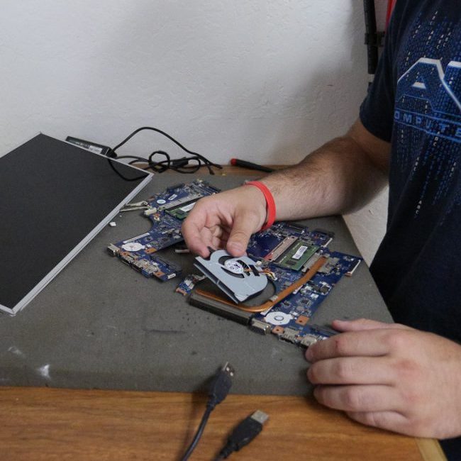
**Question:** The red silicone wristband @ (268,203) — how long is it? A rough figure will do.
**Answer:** About 0.07 meters.

